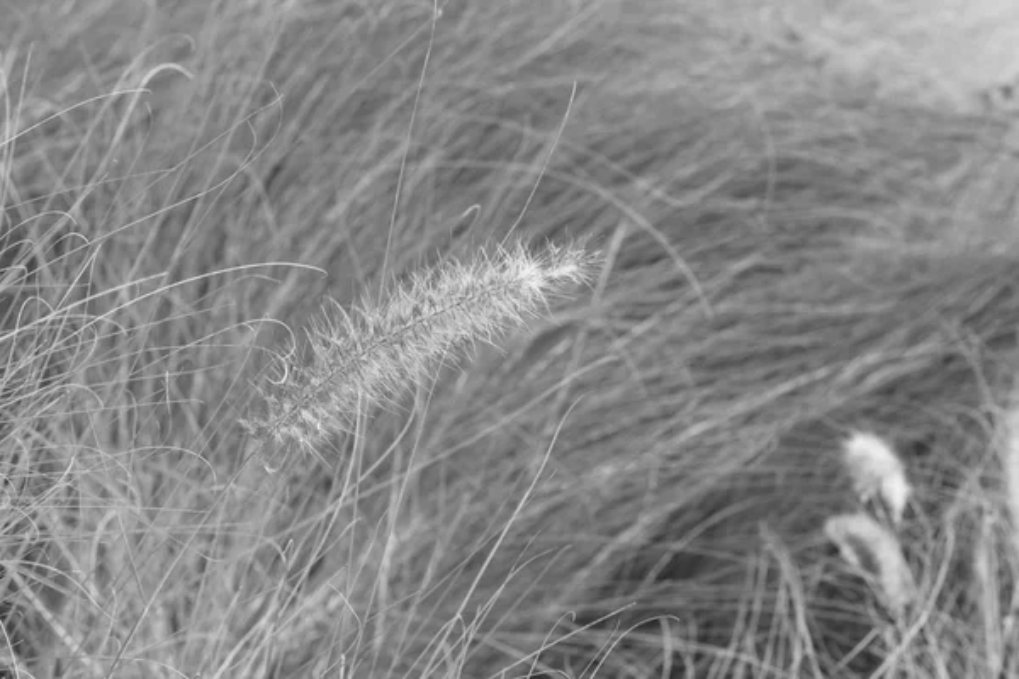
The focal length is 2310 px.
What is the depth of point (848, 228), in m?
1.46
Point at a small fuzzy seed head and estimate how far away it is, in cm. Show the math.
Pixel: (875, 557)
Endpoints: (839, 515), (911, 603)
Apparent size = √((911 - 839)² + (603 - 515)²) = 114 px
True size ≈ 5.5 cm
Distance from the camera = focal length · true size / apparent size = 2310 · 5.5 / 114 = 111.4 cm
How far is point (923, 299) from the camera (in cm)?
140.7
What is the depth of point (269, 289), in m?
1.22
